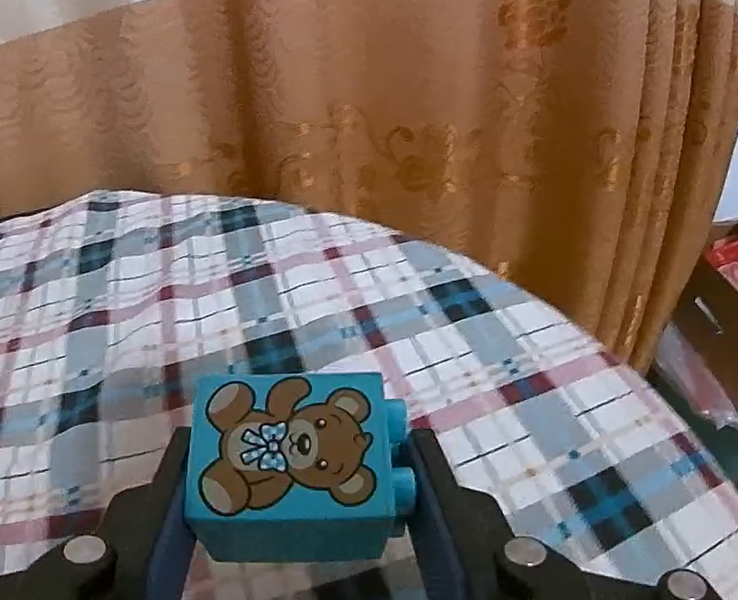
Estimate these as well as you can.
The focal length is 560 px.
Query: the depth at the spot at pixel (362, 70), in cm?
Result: 47.1 cm
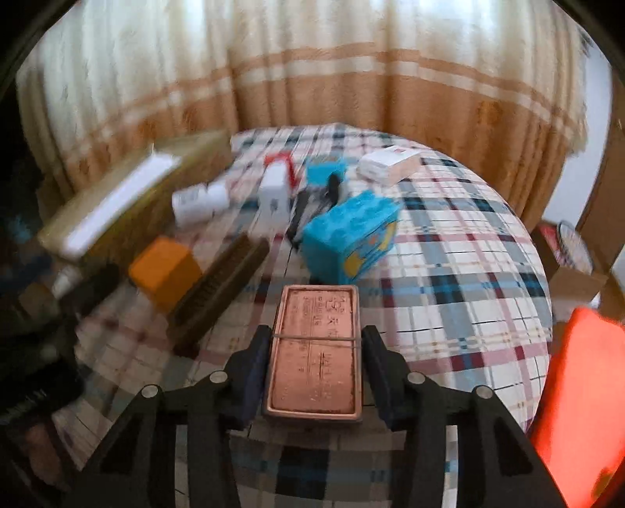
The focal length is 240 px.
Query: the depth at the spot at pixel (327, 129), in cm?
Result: 38.9 cm
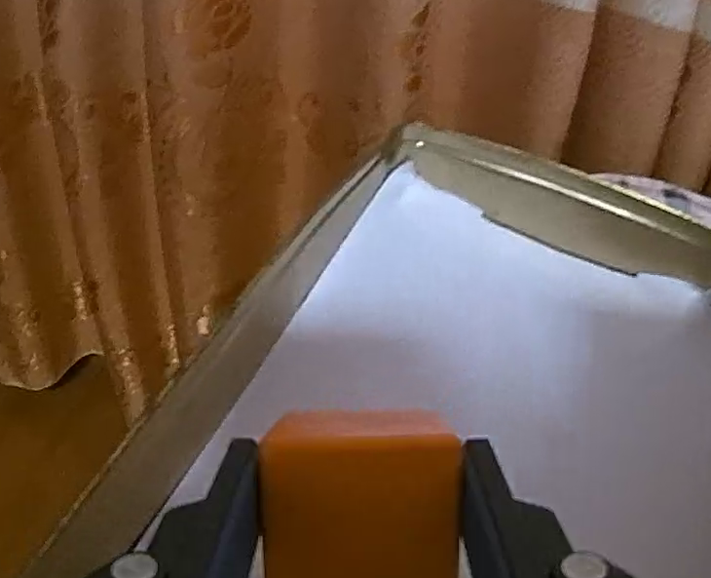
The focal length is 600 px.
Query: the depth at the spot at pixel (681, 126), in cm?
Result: 42.3 cm
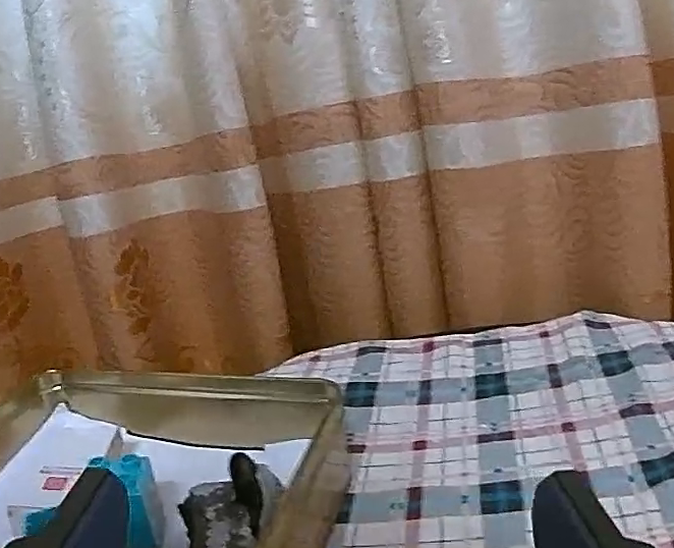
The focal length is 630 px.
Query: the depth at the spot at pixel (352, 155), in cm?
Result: 48.6 cm
